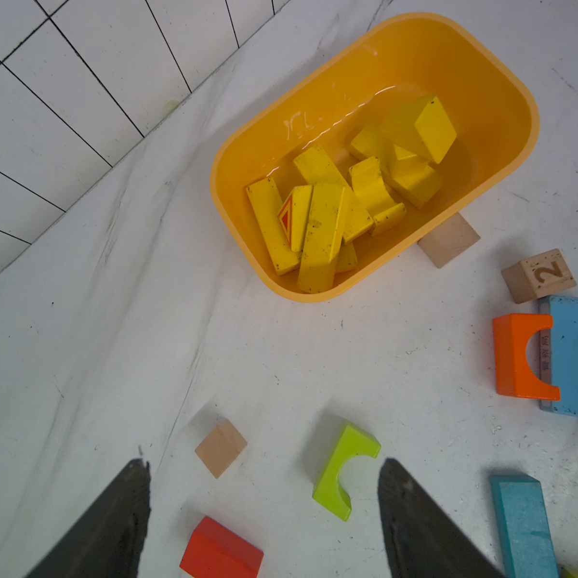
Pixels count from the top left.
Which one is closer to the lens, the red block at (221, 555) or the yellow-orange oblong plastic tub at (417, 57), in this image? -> The red block
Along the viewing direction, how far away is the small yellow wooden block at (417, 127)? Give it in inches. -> Approx. 9.8 in
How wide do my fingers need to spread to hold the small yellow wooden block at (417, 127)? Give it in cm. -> Approx. 5.2 cm
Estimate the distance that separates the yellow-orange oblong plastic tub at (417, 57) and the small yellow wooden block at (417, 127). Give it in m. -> Approx. 0.107 m
